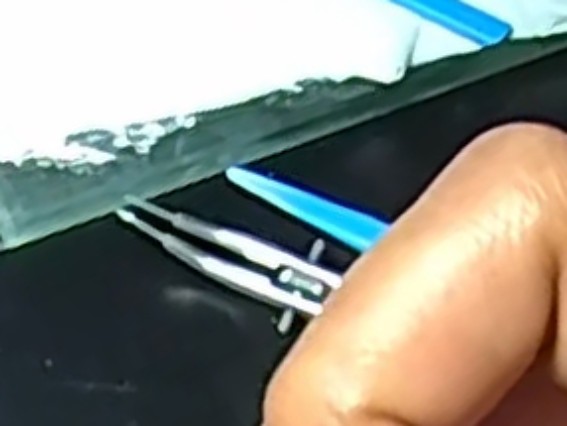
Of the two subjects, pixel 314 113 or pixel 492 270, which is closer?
pixel 492 270

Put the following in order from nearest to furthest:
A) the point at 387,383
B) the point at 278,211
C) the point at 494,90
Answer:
the point at 387,383 < the point at 278,211 < the point at 494,90

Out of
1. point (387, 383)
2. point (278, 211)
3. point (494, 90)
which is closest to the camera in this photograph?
point (387, 383)

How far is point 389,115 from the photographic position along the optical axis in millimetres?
336

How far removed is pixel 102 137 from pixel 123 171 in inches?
0.40

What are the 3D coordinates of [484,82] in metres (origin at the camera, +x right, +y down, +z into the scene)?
(0.053, -0.035, 0.346)

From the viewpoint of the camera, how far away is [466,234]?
12.7cm

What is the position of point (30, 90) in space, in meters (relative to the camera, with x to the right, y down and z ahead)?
(-0.061, -0.030, 0.314)

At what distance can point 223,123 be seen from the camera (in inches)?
12.54

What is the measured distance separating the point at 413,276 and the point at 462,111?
22.7 cm

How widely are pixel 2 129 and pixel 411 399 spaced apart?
200mm

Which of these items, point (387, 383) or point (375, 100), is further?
point (375, 100)

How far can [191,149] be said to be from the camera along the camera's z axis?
0.316 metres

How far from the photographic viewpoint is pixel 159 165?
31.1 centimetres

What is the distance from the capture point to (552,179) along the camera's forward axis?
0.418 ft

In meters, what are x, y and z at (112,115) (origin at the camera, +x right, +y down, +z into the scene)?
(-0.041, -0.023, 0.313)

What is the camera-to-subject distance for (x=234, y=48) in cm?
32.8

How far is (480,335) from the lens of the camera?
12.7 centimetres

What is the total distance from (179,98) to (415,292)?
0.647 ft

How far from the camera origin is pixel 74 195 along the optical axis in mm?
304

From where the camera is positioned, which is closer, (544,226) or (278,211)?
(544,226)
